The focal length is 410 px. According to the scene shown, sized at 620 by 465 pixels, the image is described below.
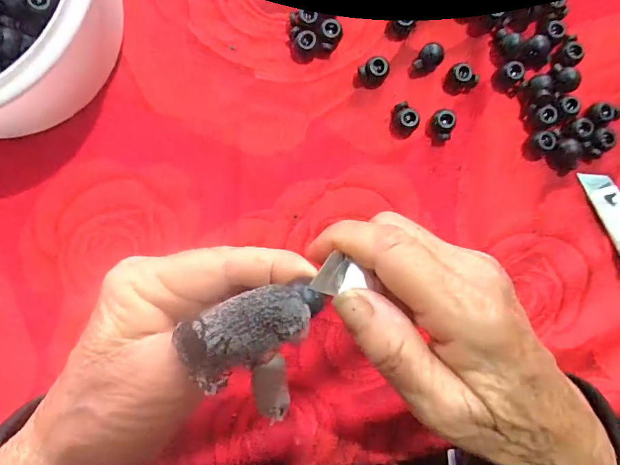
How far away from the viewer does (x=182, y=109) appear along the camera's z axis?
260 millimetres

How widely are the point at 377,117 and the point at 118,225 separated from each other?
0.590 feet

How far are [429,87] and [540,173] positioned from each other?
0.091 m

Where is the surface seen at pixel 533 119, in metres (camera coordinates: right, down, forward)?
(0.142, -0.072, 0.262)

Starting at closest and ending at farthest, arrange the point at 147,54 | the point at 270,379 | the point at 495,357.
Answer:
the point at 495,357 < the point at 270,379 < the point at 147,54

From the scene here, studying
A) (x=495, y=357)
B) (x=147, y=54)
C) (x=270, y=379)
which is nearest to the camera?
(x=495, y=357)

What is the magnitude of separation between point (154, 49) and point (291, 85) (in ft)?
0.291

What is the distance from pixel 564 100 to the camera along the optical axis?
0.850 feet

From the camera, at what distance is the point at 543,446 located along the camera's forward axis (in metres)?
0.152

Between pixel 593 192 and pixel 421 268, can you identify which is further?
pixel 593 192

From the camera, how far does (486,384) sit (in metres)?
0.142

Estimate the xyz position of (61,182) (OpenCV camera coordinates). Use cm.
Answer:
(-15.5, -3.1, 25.7)

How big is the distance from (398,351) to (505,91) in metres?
0.205

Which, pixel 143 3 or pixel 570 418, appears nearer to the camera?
pixel 570 418

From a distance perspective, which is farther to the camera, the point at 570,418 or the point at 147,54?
the point at 147,54

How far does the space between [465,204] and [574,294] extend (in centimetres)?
8.7

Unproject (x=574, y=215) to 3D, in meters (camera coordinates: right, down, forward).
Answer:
(0.170, -0.011, 0.266)

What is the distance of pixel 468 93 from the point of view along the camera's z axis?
0.271 m

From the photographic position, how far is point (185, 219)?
26.2 centimetres

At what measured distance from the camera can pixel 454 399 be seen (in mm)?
143

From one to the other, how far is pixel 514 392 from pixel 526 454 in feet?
0.094

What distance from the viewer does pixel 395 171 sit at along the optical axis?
0.270 m

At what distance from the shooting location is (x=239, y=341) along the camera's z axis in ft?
0.482
